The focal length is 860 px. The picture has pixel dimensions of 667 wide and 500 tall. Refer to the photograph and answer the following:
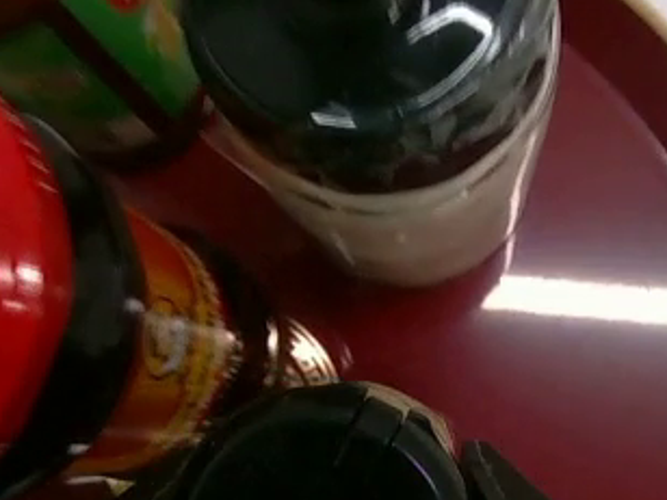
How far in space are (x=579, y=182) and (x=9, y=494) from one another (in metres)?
0.17

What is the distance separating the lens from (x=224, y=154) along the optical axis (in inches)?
9.73

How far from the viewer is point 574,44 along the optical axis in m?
0.23

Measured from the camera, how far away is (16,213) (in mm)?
104

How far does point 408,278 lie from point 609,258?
5.6 centimetres

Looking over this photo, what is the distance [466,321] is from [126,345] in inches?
4.66

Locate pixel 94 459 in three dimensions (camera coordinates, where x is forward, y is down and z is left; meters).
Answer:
(0.142, 0.036, 0.040)

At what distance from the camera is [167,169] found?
24.8 centimetres

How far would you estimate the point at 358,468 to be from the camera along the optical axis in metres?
0.10

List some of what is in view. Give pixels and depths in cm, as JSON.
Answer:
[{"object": "red tray", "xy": [644, 195], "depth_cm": 22.6}]

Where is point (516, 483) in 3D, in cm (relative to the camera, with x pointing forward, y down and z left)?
(11.5, 3.3, -2.6)

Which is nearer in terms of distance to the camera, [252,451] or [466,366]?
[252,451]

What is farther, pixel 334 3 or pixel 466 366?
pixel 466 366

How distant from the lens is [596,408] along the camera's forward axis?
217mm

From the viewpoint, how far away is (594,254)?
0.23 meters

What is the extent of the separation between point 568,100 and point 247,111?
5.09 inches

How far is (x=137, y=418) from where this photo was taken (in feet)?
0.47

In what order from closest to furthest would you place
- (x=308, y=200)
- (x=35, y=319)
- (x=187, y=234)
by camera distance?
(x=35, y=319) → (x=308, y=200) → (x=187, y=234)
